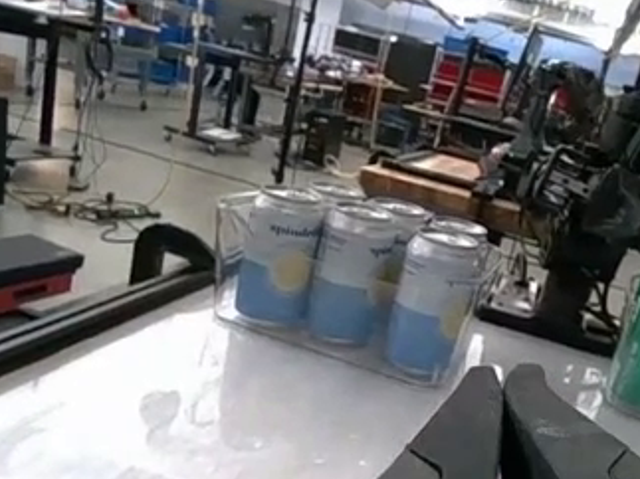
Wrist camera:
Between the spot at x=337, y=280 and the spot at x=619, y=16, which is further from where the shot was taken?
The spot at x=619, y=16.
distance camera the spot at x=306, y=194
~0.62 metres.
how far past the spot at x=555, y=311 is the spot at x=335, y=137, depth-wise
~4.27 metres.
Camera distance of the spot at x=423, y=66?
~4.78 metres.
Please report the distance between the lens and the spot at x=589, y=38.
~4.25 metres.
